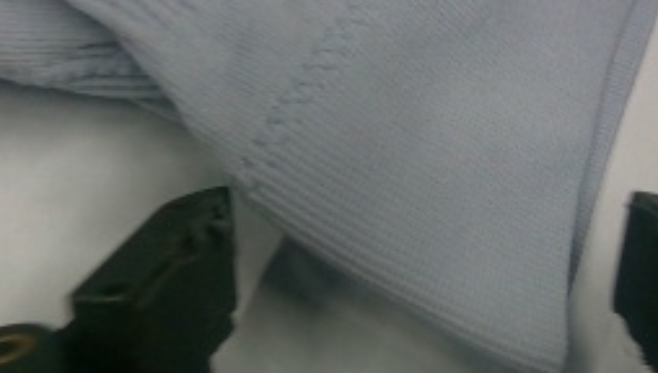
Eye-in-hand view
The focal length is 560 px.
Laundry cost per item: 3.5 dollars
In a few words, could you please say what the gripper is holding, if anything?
It isn't holding anything.
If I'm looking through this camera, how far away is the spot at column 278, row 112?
about 9.6 cm
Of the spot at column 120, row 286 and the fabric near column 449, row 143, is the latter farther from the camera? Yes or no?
yes
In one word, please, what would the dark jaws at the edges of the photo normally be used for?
Gripping
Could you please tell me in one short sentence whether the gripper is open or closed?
The gripper is open.
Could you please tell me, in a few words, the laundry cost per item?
3.5 dollars
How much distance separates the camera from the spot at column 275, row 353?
about 10.9 cm
